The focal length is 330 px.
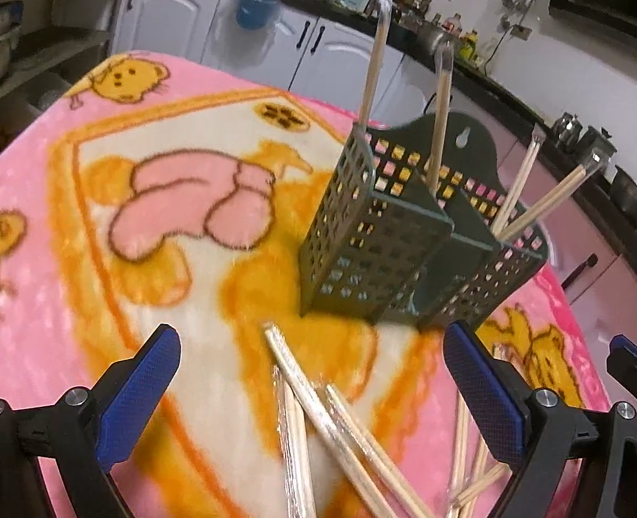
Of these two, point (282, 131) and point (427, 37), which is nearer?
point (282, 131)

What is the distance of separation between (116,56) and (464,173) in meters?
0.550

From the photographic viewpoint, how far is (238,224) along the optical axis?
27.5 cm

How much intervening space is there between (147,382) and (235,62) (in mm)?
1422

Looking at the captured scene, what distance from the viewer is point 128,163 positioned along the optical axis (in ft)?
0.880

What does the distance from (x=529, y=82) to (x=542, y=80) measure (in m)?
0.076

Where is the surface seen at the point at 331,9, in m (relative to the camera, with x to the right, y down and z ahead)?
(0.063, -0.997, 1.055)

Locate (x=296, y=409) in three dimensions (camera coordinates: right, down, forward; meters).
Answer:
(-0.012, 0.090, 0.184)

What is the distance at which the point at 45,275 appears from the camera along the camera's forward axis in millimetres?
166

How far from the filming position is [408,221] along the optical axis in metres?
0.190

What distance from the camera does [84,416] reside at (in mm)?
58

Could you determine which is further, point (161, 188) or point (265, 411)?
point (161, 188)

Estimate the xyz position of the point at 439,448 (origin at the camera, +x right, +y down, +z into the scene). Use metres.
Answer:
(0.088, 0.138, 0.200)

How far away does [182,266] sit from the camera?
0.222 m

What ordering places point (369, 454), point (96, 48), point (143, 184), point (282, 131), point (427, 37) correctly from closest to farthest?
point (369, 454)
point (143, 184)
point (282, 131)
point (96, 48)
point (427, 37)

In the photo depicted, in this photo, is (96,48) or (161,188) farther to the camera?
(96,48)

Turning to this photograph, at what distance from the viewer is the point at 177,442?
0.145m

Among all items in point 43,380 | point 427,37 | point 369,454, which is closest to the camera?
point 43,380

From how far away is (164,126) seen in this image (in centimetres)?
33.4

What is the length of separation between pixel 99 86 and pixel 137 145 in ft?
0.583

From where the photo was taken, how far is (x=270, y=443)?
0.546 feet

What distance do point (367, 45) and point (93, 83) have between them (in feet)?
3.904

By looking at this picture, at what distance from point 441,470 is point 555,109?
4.850 ft
